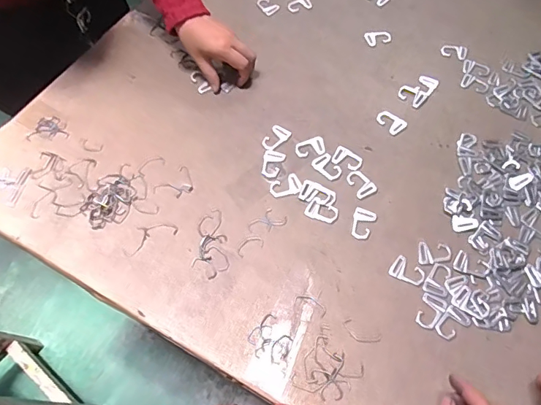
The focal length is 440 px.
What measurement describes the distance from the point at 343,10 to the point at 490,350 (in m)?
0.614

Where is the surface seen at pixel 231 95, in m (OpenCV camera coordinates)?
(-0.060, -0.170, 0.710)

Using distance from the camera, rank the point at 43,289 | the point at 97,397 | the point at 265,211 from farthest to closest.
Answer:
the point at 43,289 > the point at 97,397 > the point at 265,211

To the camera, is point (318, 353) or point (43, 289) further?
point (43, 289)

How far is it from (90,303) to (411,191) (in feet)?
3.795

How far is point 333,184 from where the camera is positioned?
609mm

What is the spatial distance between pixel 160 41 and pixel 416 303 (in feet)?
1.940

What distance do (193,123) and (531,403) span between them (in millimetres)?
565

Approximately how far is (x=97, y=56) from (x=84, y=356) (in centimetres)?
93.5

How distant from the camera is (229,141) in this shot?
656 millimetres

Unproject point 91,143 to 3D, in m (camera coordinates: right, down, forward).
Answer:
(-0.262, -0.087, 0.679)

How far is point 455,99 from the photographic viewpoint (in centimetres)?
66.6

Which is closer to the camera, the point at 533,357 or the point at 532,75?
the point at 533,357

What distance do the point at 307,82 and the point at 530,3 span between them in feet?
1.428

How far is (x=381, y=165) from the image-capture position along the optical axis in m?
0.617

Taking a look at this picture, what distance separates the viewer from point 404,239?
0.559 metres

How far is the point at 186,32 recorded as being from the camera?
2.185 ft

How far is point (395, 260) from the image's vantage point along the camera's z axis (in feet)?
1.794

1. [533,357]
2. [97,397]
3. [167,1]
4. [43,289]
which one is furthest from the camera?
[43,289]

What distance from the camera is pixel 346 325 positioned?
51.3cm

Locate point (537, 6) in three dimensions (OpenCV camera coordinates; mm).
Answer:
(472, -346, 746)

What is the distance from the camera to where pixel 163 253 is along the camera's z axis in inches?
22.69

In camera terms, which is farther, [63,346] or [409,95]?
[63,346]
